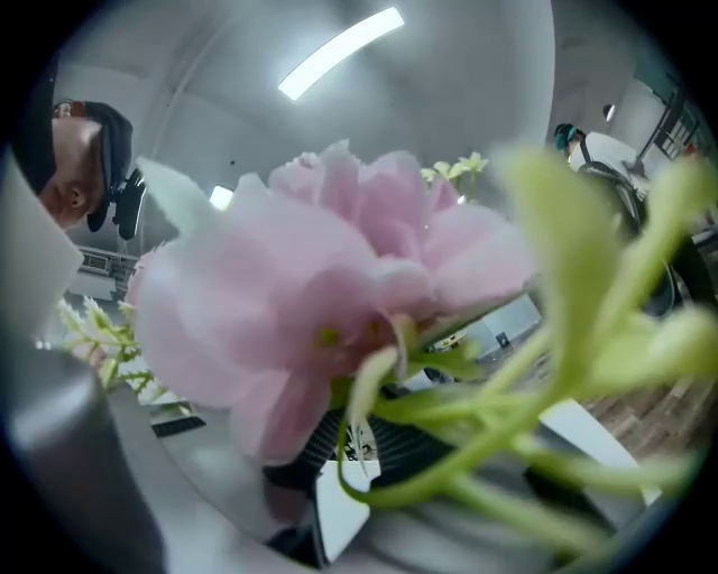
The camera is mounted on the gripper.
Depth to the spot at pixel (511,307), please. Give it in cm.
304.5 cm
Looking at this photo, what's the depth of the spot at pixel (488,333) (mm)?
3218 mm
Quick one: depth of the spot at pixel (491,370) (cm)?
227.1 cm
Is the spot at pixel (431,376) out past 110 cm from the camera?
yes
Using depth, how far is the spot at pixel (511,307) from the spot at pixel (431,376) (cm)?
242.8 cm
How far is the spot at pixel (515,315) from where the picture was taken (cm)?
295.9 cm
